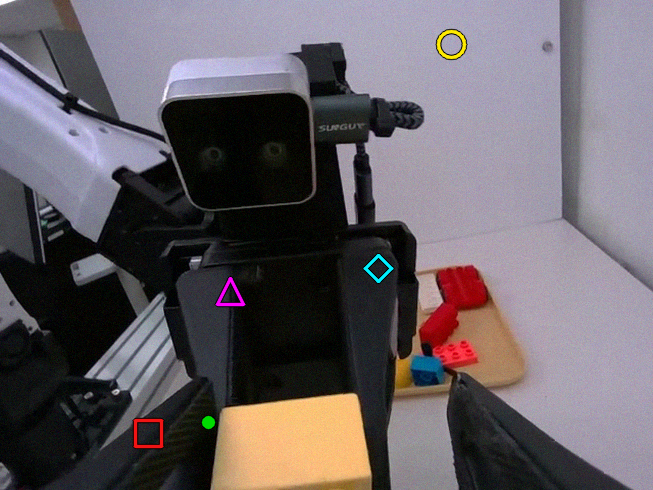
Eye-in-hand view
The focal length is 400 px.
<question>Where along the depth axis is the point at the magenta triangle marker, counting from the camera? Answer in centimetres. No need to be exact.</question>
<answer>about 13 centimeters</answer>
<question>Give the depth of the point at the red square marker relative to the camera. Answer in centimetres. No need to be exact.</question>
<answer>about 7 centimeters</answer>
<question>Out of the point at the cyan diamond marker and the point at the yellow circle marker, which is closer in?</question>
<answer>the point at the cyan diamond marker</answer>
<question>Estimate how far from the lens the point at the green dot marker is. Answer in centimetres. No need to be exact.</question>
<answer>about 9 centimeters</answer>
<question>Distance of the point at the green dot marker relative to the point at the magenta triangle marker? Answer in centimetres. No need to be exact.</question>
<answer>about 5 centimeters</answer>
